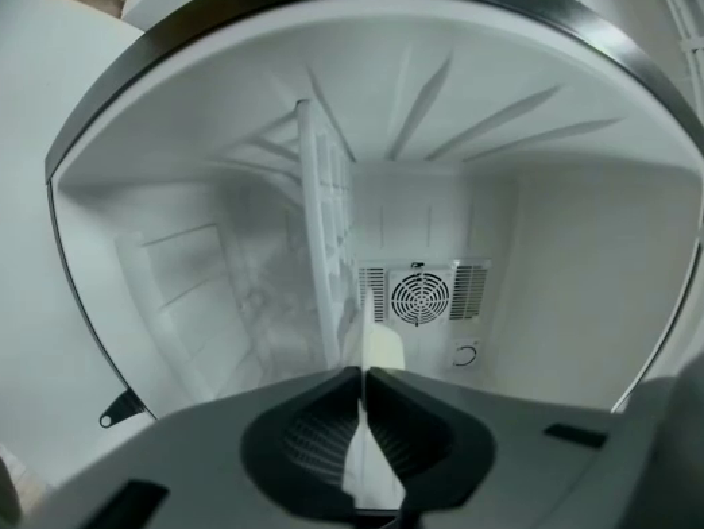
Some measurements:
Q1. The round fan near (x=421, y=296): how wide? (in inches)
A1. About 3.1 in

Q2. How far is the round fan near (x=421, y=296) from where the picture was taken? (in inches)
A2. About 10.5 in

